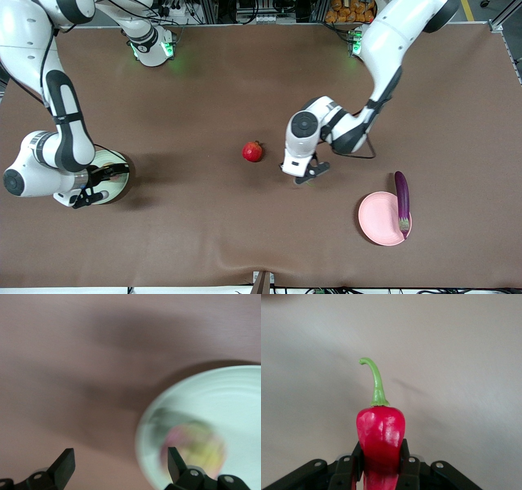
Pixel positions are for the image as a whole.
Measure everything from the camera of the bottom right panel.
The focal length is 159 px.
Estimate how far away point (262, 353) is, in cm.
25.3
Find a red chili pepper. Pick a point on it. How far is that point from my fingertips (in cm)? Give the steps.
Where the fingertips would meet: pixel (382, 453), depth ~ 16.4 cm
Red chili pepper: pixel (381, 435), depth ~ 11.8 cm
Ahead = object depth - fingertip depth = 11.8 - 16.4 = -4.6 cm
Right of the fingertips ~ 0.2 cm
Down from the fingertips ~ -3.1 cm
Distance = sqrt(ahead**2 + right**2 + down**2) = sqrt((-4.6)**2 + 0.2**2 + (-3.1)**2) = 5.6 cm
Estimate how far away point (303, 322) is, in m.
0.245
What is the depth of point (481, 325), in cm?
23.1
